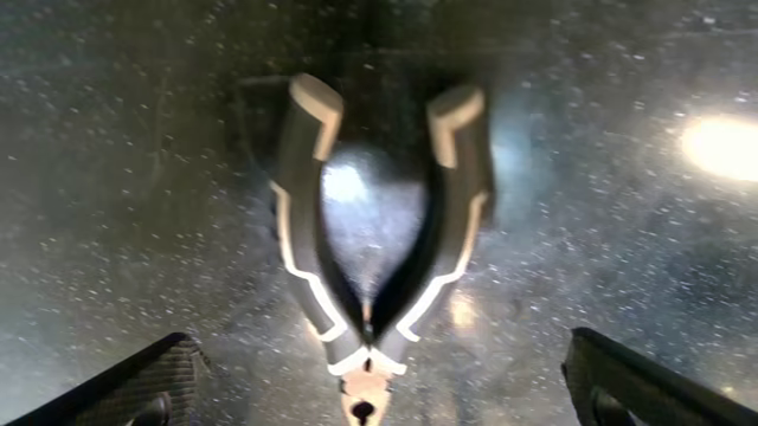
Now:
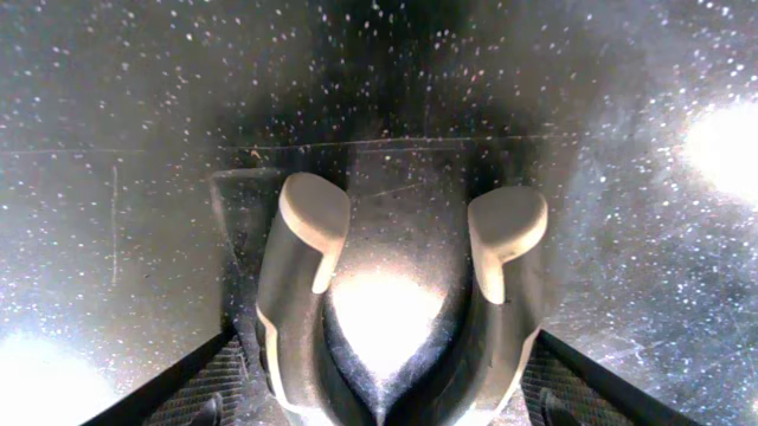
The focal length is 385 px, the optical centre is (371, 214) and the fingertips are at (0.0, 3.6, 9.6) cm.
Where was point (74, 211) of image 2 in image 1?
[128, 113]
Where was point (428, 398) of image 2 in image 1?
[404, 279]
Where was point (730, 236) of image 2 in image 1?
[622, 133]
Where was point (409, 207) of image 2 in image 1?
[385, 108]
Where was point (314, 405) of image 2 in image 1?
[316, 272]
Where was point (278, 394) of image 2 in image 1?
[287, 262]
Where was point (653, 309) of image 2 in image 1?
[575, 200]
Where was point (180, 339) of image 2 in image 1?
[203, 232]
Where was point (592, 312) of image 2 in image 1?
[529, 200]
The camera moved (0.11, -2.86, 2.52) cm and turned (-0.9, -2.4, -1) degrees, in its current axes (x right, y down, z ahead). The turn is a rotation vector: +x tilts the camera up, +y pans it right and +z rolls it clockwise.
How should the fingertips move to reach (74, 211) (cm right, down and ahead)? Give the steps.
Same point in image 1: (128, 113)
Lens distortion: small
Without the rotation = (128, 113) rotated by (0.9, 2.4, 1) degrees = (151, 105)
Parallax in y = 105 − 211 = -106 px
Pixels from centre = 105 − 214 = -109 px
Depth = (focal length × move down − pixels from centre × move ahead) / parallax = (385 × (-2.86) − (-109) × 2.52) / (-106) = (-1101.1 − (-274.68)) / (-106) = -826.42 / (-106) = 7.8 cm
Right of the camera = (x − centre x) × depth / focal length = (74 − 371) × 7.8 / 385 = -6.0 cm
Down from the camera = (y − centre y) × depth / focal length = (211 − 214) × 7.8 / 385 = -0.1 cm
From the fingertips = (right, down, depth) − fingertips = (-6.0, -0.1, 7.8) − (0.0, 3.6, 9.6) = (-6.0, -3.7, -1.8) cm
Between the fingers? no
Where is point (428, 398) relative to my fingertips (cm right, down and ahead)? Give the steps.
Same point in image 1: (404, 279)
Lens distortion: small
Without the rotation = (404, 279) rotated by (0.9, 2.4, 1) degrees = (419, 274)
Parallax in y = 274 − 398 = -124 px
Pixels from centre = 274 − 214 = 60 px
Depth = (focal length × move down − pixels from centre × move ahead) / parallax = (385 × (-2.86) − 60 × 2.52) / (-124) = (-1101.1 − 151.2) / (-124) = -1252.3 / (-124) = 10.1 cm
Right of the camera = (x − centre x) × depth / focal length = (428 − 371) × 10.1 / 385 = 1.5 cm
Down from the camera = (y − centre y) × depth / focal length = (398 − 214) × 10.1 / 385 = 4.8 cm
From the fingertips = (right, down, depth) − fingertips = (1.5, 4.8, 10.1) − (0.0, 3.6, 9.6) = (1.5, 1.2, 0.5) cm
Between the fingers? maybe
